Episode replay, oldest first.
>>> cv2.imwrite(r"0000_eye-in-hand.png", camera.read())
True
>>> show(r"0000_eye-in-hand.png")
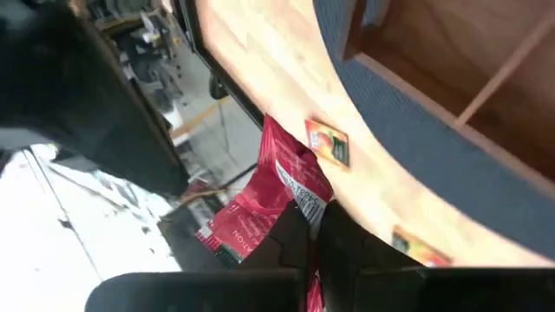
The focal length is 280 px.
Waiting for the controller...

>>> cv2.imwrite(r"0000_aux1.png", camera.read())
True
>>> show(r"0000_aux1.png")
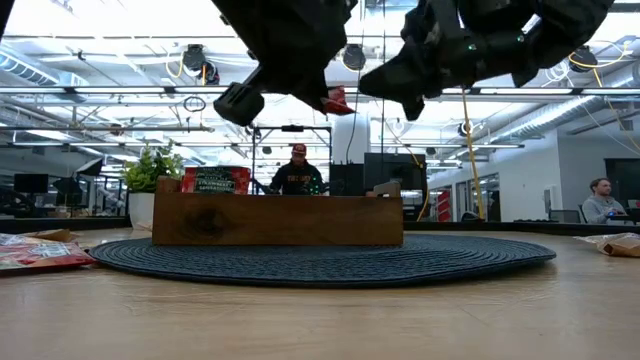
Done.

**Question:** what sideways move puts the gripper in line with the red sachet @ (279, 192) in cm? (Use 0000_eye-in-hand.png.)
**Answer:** left: 1.0 centimetres

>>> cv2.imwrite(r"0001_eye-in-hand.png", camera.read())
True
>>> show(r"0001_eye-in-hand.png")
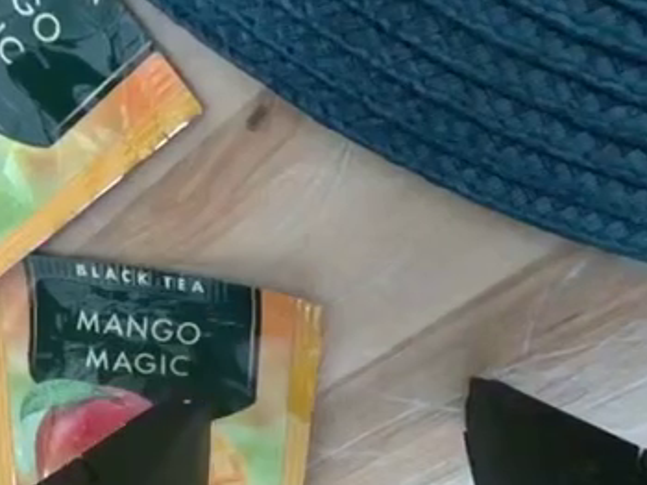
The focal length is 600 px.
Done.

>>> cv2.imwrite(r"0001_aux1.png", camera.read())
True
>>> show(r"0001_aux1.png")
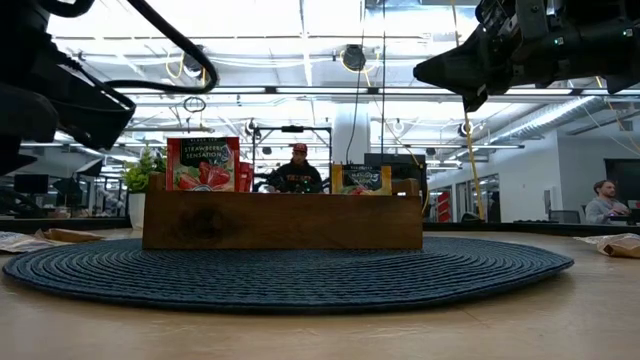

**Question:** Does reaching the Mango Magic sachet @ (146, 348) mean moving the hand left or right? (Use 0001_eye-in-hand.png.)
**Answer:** left

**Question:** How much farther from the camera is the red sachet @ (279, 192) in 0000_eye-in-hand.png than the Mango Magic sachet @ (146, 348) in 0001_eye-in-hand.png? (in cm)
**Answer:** 2.7 centimetres

